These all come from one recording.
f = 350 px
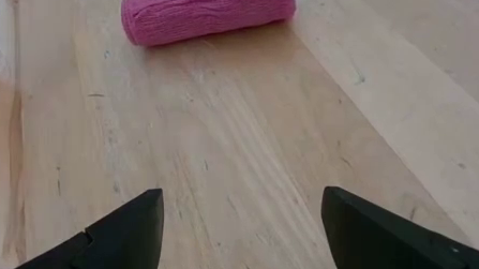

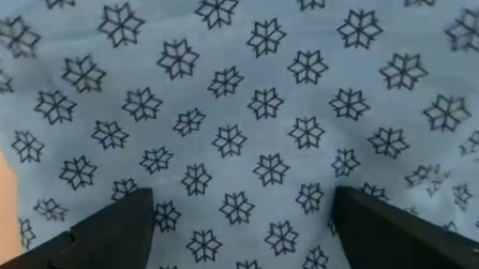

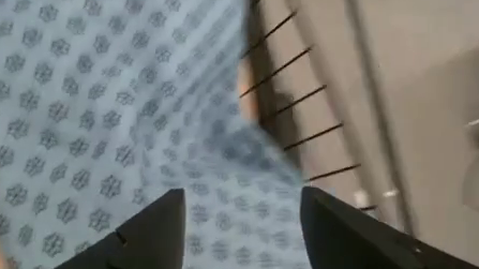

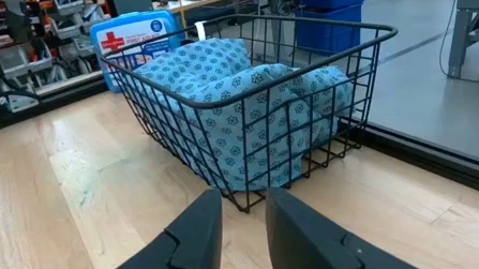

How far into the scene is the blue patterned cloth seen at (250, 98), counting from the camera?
0.273 metres

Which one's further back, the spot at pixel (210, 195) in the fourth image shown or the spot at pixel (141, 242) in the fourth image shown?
the spot at pixel (141, 242) in the fourth image shown

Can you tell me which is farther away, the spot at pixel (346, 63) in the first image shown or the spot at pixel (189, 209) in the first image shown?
the spot at pixel (346, 63) in the first image shown

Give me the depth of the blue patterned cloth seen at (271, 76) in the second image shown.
0.097 metres

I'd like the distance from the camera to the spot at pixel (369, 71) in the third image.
0.447 metres

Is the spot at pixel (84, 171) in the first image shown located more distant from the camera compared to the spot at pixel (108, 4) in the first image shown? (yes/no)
no

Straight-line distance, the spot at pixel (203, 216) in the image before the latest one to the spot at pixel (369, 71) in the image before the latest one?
0.317 metres

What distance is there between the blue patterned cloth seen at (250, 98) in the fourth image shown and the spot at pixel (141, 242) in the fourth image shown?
0.158 metres

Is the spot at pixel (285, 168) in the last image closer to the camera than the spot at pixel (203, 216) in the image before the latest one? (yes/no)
no

